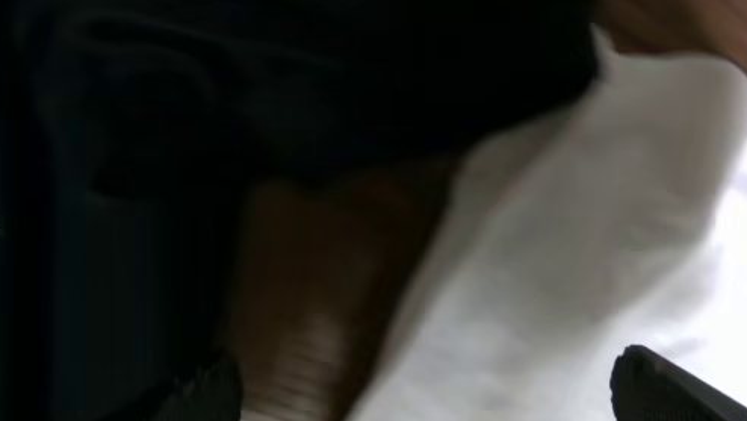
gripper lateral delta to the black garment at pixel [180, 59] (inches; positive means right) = -1.7
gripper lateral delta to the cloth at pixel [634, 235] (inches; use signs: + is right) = 2.0
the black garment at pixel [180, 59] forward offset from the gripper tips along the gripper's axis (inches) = 0.6
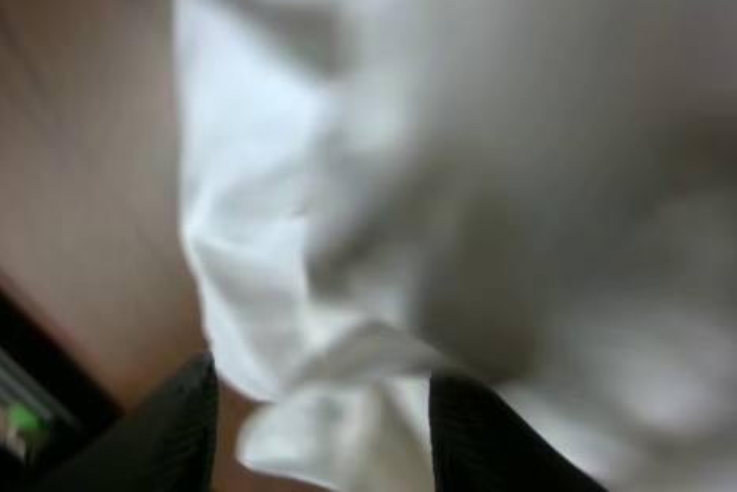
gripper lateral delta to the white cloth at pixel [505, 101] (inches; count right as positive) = 1.9
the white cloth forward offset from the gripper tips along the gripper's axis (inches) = 2.6
